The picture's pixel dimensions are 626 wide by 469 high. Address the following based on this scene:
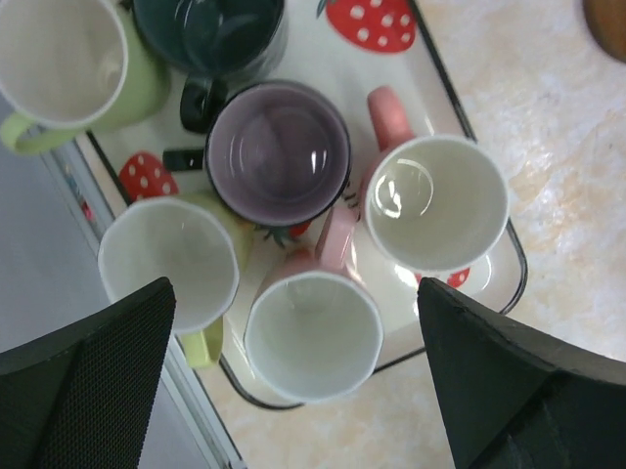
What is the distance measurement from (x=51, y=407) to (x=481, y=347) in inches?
3.56

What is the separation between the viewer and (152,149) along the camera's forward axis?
33.9 cm

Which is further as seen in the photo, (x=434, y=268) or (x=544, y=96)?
(x=544, y=96)

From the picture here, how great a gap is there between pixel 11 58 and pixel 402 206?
283 mm

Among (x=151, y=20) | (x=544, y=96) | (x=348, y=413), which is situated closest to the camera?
(x=151, y=20)

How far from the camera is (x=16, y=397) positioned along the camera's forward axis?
62mm

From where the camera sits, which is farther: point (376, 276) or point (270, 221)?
point (376, 276)

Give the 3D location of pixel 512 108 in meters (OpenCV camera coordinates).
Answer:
(0.156, -0.099, 0.336)

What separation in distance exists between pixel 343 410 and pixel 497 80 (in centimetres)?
31.0

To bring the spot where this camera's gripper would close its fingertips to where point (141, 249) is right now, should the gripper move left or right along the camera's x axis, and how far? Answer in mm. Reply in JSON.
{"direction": "left", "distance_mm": 98}

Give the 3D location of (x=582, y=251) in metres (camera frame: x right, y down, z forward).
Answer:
(0.224, 0.014, 0.359)

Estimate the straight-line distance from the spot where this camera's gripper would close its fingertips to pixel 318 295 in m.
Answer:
0.17

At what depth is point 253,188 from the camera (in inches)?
12.96

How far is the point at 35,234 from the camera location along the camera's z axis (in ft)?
1.09

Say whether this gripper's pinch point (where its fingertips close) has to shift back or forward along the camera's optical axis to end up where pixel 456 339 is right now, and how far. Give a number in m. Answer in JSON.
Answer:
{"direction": "back", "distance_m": 0.033}

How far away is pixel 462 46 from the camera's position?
32.8cm

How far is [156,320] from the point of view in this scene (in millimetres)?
126

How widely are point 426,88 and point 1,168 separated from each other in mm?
342

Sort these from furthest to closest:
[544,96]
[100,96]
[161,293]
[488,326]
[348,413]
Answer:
[348,413]
[544,96]
[100,96]
[161,293]
[488,326]

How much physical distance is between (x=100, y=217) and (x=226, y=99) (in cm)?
19.4

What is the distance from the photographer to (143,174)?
340 mm

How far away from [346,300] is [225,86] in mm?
160

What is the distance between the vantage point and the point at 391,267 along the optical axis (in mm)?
358

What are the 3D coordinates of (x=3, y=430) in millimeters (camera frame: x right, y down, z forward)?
(-46, 29, 60)

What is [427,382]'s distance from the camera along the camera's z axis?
0.38m

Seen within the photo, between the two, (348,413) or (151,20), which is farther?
(348,413)

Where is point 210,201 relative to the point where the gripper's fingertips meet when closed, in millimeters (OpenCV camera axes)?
(-58, -40, 113)
